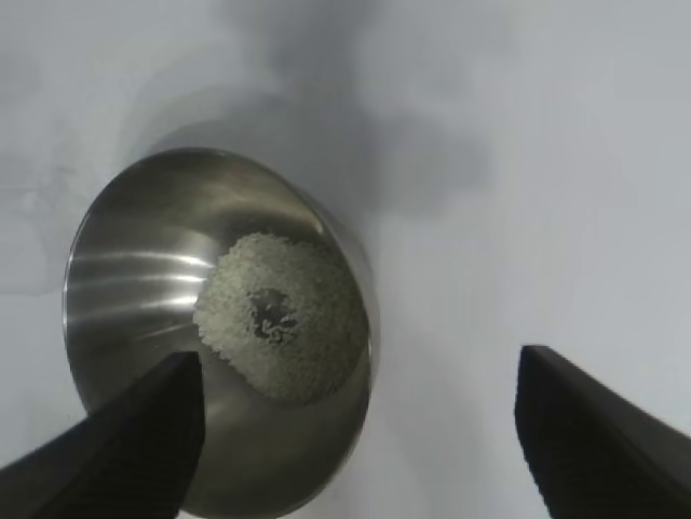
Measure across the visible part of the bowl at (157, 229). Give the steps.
Actual size ≈ 18.9 cm
Opposite edges: (96, 200), (348, 453)
Apparent size = sqrt((348 - 96)^2 + (453 - 200)^2) = 357 px
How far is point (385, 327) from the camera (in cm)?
34.2
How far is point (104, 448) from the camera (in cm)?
8.1
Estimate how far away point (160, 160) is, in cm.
29.2
